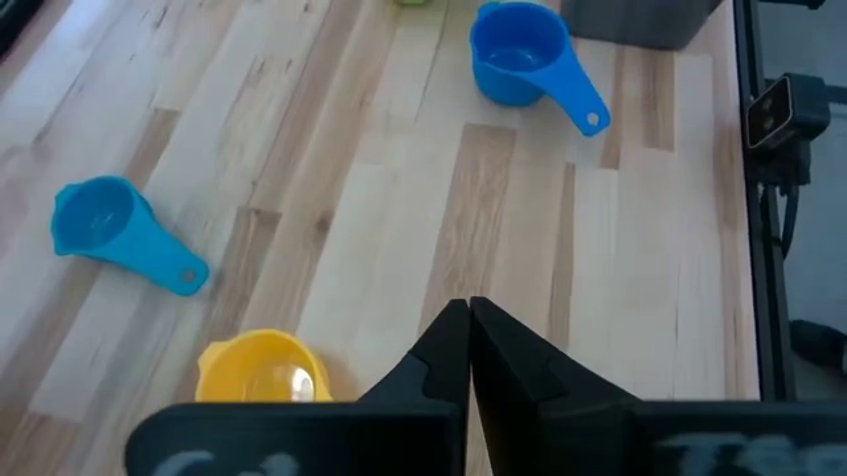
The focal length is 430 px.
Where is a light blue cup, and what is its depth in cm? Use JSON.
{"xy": [103, 226], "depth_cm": 35.4}
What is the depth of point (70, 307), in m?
0.34
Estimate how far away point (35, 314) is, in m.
0.34
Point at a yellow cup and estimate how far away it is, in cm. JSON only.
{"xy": [260, 368], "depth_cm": 29.8}
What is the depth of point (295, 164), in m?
0.37
